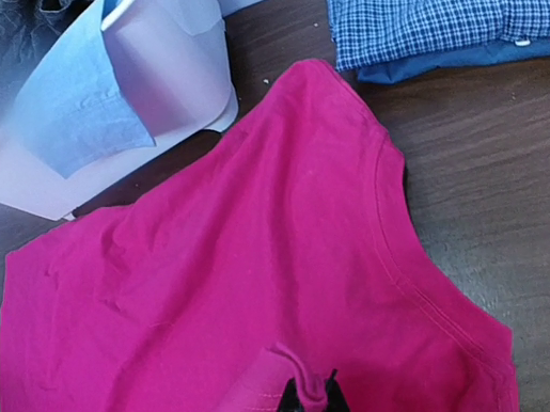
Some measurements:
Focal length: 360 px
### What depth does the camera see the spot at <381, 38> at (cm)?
24.8 centimetres.

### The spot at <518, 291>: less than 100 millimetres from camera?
No.

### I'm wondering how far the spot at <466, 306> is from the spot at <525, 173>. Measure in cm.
10.3 centimetres.

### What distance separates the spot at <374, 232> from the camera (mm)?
224 millimetres.

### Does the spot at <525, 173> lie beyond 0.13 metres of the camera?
Yes.

